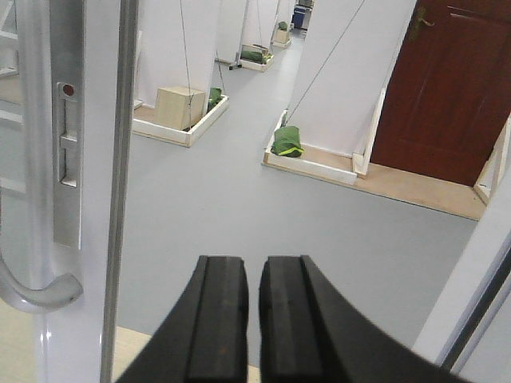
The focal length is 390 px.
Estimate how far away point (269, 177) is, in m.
2.43
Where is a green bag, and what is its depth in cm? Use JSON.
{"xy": [286, 145], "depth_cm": 254.8}
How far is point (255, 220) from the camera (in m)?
1.97
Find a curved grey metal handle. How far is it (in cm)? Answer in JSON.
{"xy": [65, 290], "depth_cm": 42.3}
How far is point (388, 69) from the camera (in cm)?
272.5
